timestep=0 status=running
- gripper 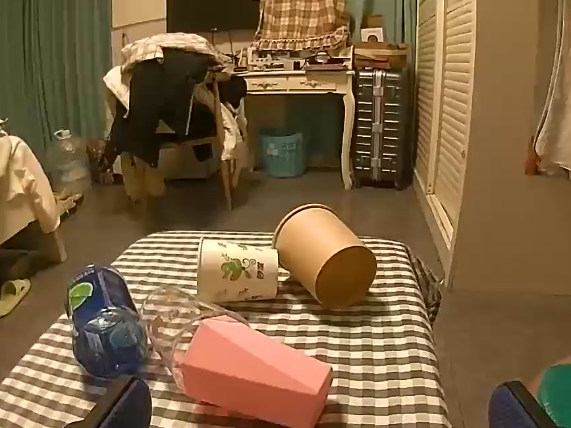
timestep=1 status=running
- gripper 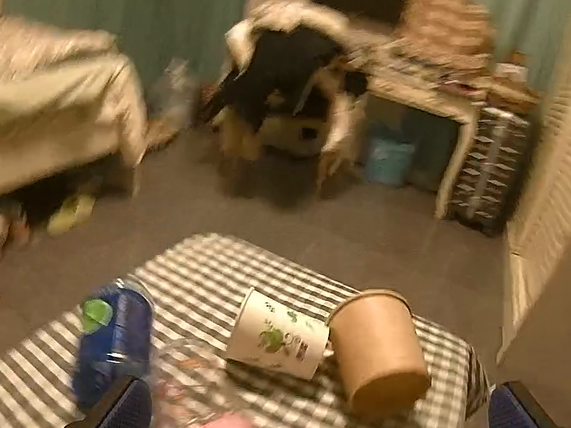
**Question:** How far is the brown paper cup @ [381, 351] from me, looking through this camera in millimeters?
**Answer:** 332 mm

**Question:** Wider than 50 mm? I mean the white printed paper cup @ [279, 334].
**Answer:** yep

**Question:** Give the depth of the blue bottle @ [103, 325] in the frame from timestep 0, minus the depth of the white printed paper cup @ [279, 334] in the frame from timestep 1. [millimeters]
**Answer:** -58 mm

